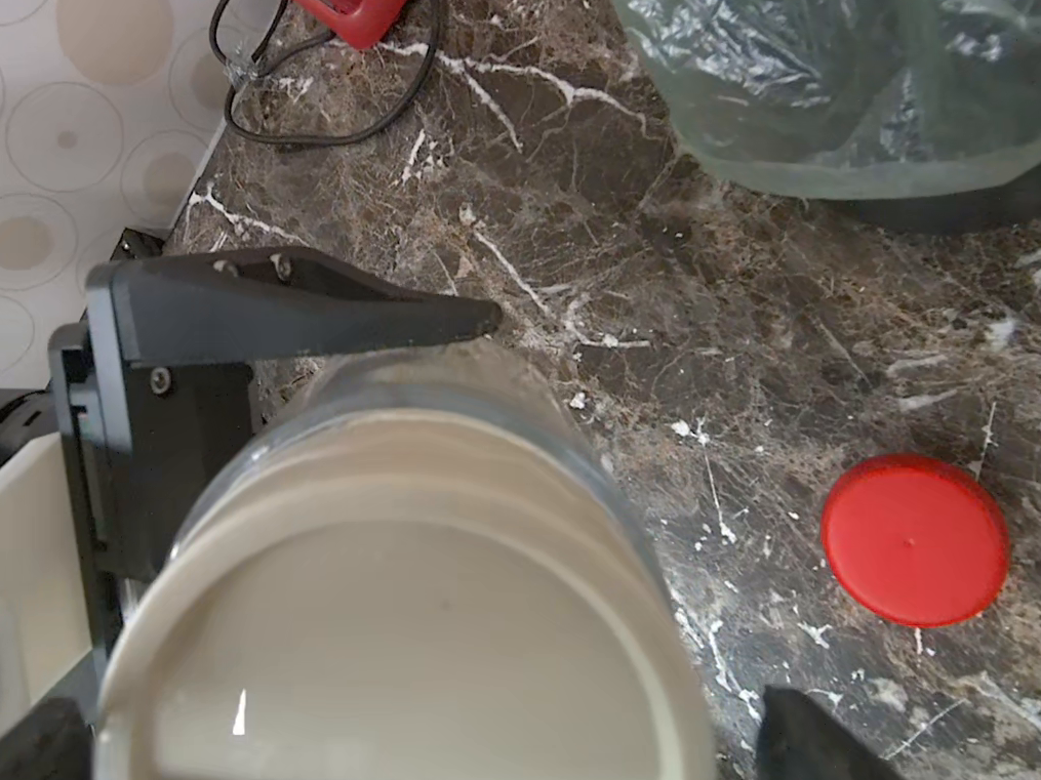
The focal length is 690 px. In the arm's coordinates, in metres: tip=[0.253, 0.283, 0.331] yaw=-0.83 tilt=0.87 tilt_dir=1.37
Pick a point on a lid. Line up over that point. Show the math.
Lid: at (913, 529)
Going straight down, the gripper lands at: (425, 731)
Gap right in the image ~ 0.057 m
Gap up in the image ~ 0.016 m
Image right, in the arm's axes = (cos(yaw), sin(yaw)) = (cos(-0.83), sin(-0.83)) = (0.675, -0.738)
Image up, in the arm's axes = (-sin(yaw), cos(yaw)) = (0.738, 0.675)
Move = gap right * image right + gap up * image up = 0.057 * (0.675, -0.738) + 0.016 * (0.738, 0.675) = (0.050, -0.031) m
Target = tip + move = (0.253, 0.283) + (0.050, -0.031) = (0.303, 0.252) m
Distance to move = sqrt(0.050**2 + (-0.031)**2) = 0.059 m
Lined up already (within 0.02 m)? 0.059 >= 0.02, so no
